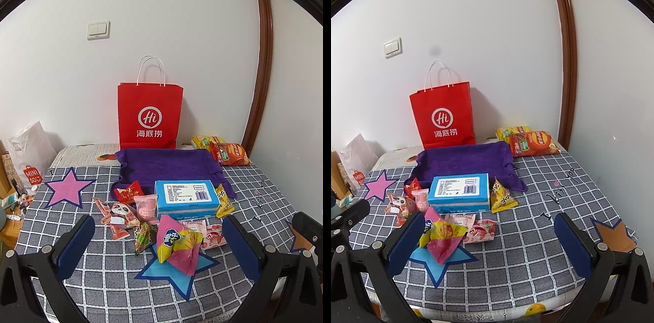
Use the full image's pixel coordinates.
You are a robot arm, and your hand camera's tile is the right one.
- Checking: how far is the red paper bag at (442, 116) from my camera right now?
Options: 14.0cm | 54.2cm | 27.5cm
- 54.2cm
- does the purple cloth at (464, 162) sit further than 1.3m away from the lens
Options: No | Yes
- No
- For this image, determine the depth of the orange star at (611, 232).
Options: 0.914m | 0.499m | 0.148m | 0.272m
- 0.272m
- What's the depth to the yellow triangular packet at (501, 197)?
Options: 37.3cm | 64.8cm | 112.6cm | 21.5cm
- 37.3cm
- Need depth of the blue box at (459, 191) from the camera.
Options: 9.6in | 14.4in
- 14.4in
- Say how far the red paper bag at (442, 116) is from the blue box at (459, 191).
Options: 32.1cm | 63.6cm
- 32.1cm
